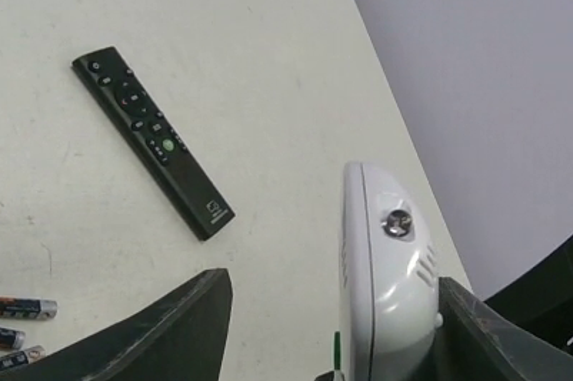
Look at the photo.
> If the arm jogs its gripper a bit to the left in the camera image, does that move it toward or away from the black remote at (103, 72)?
toward
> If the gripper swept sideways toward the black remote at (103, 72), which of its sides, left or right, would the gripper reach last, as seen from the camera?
left
